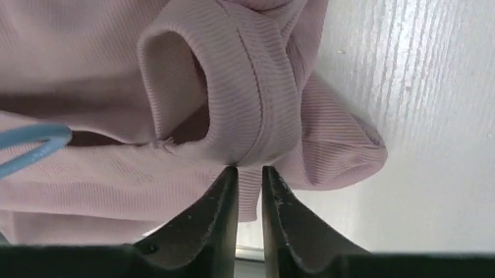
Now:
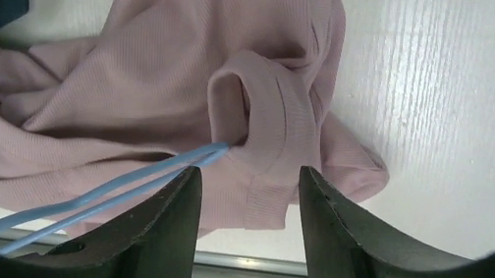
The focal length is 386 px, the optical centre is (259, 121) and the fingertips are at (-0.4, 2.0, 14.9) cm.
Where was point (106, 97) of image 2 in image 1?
[11, 52]
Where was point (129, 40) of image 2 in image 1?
out of view
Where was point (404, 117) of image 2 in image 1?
[408, 79]
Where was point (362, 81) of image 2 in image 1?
[357, 32]
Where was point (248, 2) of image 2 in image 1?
out of view
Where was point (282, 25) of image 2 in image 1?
out of view
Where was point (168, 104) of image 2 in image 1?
[96, 62]
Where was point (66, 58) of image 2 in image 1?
out of view
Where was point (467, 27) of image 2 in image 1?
out of view
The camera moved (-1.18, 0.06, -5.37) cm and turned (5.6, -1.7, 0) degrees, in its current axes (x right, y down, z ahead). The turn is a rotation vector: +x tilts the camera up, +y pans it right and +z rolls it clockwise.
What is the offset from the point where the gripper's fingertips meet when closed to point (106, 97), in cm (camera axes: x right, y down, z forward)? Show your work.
Match in image 1: (11, 52)
Lens distortion: small
With the camera's turn undone = (11, 52) rotated by (-5.6, 1.7, 0) degrees = (30, 91)
Parallax in x = 30 - 106 = -76 px
Pixels from centre = 30 - 259 = -229 px
Depth = (focal length * move right - pixels from centre * move ahead) / parallax = (386 * (-1.18) - (-229) * (-5.37)) / (-76) = (-455.48 - 1229.73) / (-76) = -1685.21 / (-76) = 22.2 cm
Right of the camera = (x - centre x) * depth / focal length = (106 - 259) * 22.2 / 386 = -8.8 cm
Down from the camera = (y - centre y) * depth / focal length = (97 - 121) * 22.2 / 386 = -1.4 cm
From the fingertips = (right, down, depth) - fingertips = (-8.8, -1.4, 22.2) - (-0.4, 2.0, 14.9) = (-8.4, -3.4, 7.3) cm
Between the fingers? no
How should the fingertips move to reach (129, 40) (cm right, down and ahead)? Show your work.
Match in image 1: out of view, so can't triangulate
Depth by eye: about 21.4 cm
Right of the camera = (x - centre x) * depth / focal length = (129 - 259) * 21.4 / 386 = -7.2 cm
Down from the camera = (y - centre y) * depth / focal length = (40 - 121) * 21.4 / 386 = -4.5 cm
From the fingertips = (right, down, depth) - fingertips = (-7.2, -4.5, 21.4) - (-0.4, 2.0, 14.9) = (-6.8, -6.5, 6.5) cm
Between the fingers? no
